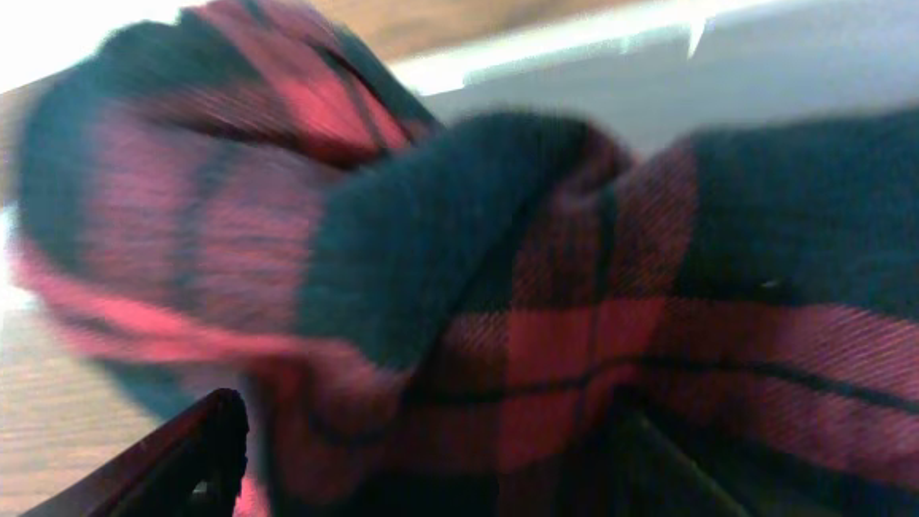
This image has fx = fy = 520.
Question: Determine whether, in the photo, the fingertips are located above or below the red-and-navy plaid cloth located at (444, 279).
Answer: below

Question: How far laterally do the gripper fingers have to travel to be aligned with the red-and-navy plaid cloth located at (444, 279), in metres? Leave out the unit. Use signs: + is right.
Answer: +0.005

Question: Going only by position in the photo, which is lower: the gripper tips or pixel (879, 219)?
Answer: the gripper tips

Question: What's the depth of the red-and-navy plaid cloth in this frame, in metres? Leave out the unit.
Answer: 0.076

